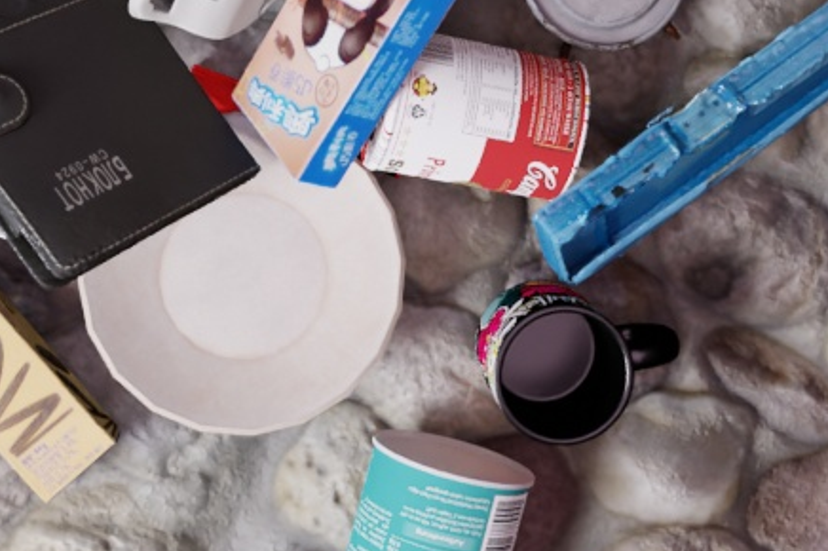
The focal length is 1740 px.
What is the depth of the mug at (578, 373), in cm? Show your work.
Endpoints: (476, 351), (680, 351)
Physical size ≈ 12.2 cm
Size in the image = 680 - 476 = 204 px
Depth = focal length * physical size / size in the image = 1740 * 12.2 / 204 = 104.1 cm
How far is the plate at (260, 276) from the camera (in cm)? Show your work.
Endpoints: (373, 175), (145, 407)
Physical size ≈ 19.3 cm
Size in the image = sqrt((373 - 145)^2 + (407 - 175)^2) = 325 px
Depth = focal length * physical size / size in the image = 1740 * 19.3 / 325 = 103.3 cm
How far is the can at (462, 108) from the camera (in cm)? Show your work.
Endpoints: (387, 106), (585, 142)
Physical size ≈ 11.9 cm
Size in the image = sqrt((585 - 387)^2 + (142 - 106)^2) = 201 px
Depth = focal length * physical size / size in the image = 1740 * 11.9 / 201 = 103.0 cm
